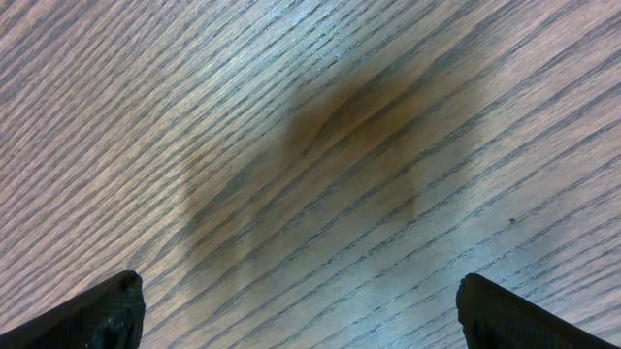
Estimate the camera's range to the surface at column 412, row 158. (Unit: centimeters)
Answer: 11.3 cm
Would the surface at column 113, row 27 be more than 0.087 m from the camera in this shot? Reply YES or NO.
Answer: YES
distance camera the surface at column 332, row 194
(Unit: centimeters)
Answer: 12.1 cm
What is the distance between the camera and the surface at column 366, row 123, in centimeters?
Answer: 11.2 cm
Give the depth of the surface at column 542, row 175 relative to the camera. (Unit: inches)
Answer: 4.3 in
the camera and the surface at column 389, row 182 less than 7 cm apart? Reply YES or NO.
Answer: NO
